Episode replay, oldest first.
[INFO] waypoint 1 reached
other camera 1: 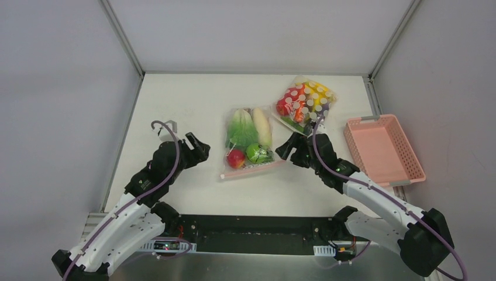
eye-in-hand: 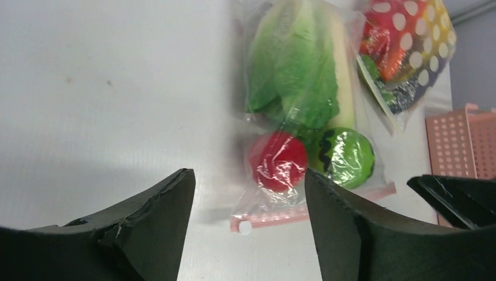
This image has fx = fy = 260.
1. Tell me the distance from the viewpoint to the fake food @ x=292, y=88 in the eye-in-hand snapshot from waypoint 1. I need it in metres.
0.287
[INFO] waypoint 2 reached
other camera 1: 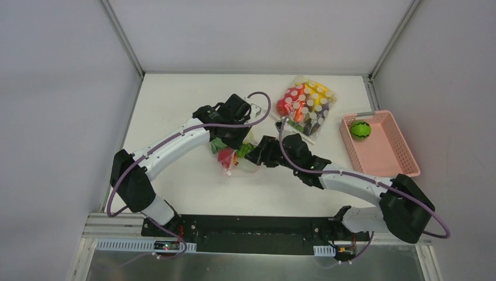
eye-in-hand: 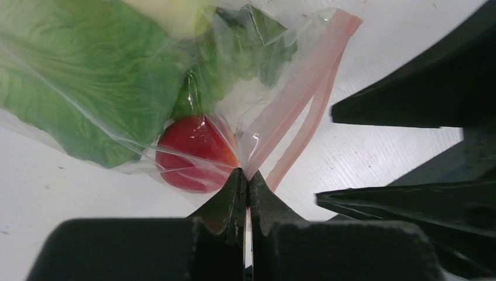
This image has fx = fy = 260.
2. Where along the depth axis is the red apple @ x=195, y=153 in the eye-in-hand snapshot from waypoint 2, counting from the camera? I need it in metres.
0.262
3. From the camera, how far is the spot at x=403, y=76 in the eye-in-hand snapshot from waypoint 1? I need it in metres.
0.476
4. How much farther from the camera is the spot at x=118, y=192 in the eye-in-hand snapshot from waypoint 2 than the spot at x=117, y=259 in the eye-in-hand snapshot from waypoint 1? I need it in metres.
0.243
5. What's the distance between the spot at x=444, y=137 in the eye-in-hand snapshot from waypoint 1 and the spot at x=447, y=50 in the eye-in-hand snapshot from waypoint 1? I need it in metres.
0.198
